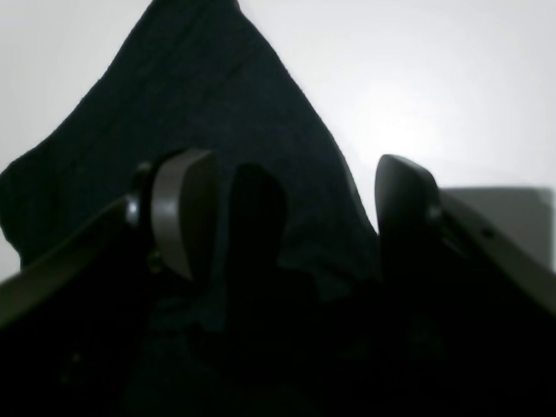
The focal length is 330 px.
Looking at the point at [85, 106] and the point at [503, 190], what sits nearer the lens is the point at [503, 190].
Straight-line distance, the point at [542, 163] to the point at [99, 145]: 20 centimetres.
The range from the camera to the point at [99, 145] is 18 centimetres.
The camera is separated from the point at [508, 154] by 11 centimetres.
